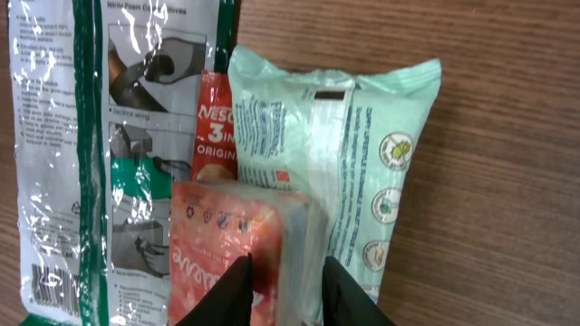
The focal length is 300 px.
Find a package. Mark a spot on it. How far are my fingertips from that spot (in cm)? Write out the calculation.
Where the fingertips would meet: at (286, 270), depth ≈ 9.5 cm
Package: at (329, 123), depth ≈ 10.2 cm
Forward = object depth − fingertip depth = 10.2 − 9.5 = 0.7 cm
Right of the fingertips ≈ 1.5 cm
Down from the fingertips ≈ -4.8 cm
Total distance = √(forward² + right² + down²) = √(0.7² + 1.5² + (-4.8)²) = 5.1 cm
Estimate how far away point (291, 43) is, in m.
0.138
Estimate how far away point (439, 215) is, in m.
0.133
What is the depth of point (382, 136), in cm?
9.9
